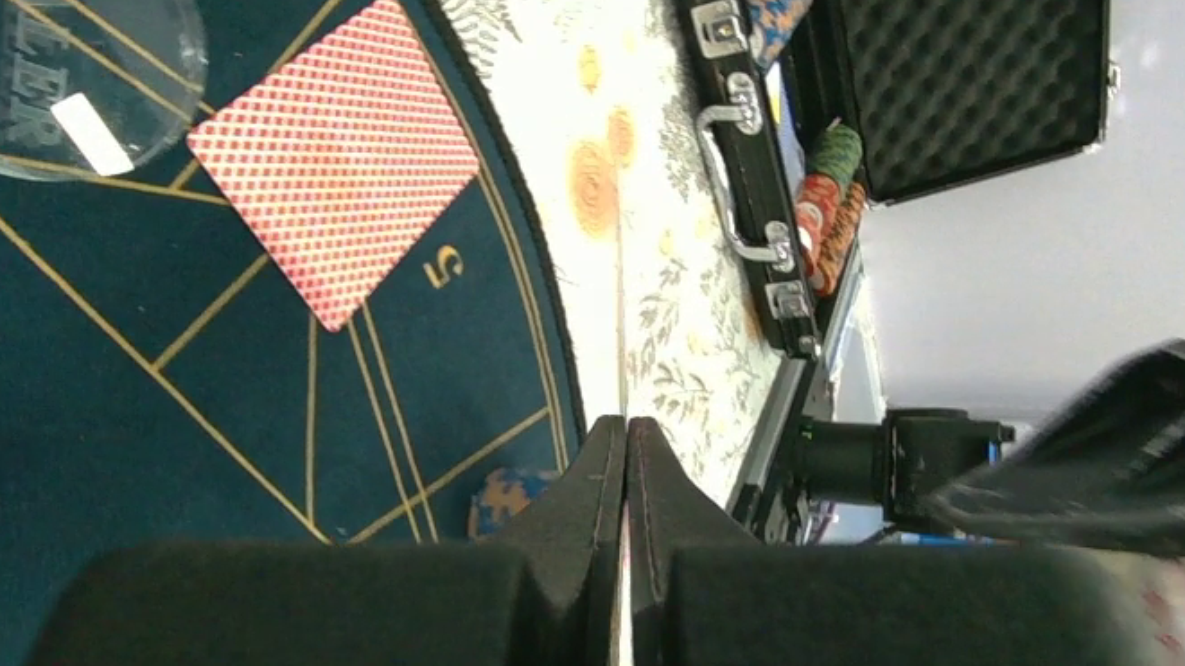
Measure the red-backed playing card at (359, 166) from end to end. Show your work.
Physical span ≈ 6.2 cm
Endpoints: (286, 66), (414, 241)
Span in the image = √((414 - 286)² + (241 - 66)²) = 217 px
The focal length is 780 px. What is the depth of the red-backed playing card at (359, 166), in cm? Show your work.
Depth = focal length × physical span / span in the image = 780 × 6.2 / 217 = 22.3 cm
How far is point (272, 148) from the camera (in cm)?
20.1
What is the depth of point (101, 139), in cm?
16.0
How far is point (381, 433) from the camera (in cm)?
23.3
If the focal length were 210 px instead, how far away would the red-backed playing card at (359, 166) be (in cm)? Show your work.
Depth = focal length × physical span / span in the image = 210 × 6.2 / 217 = 6.0 cm
